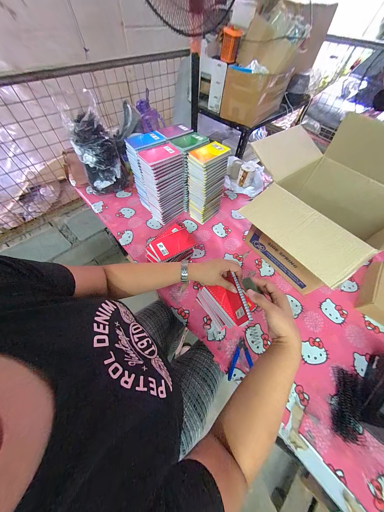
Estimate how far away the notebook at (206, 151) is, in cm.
61.1
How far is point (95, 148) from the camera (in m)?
0.717
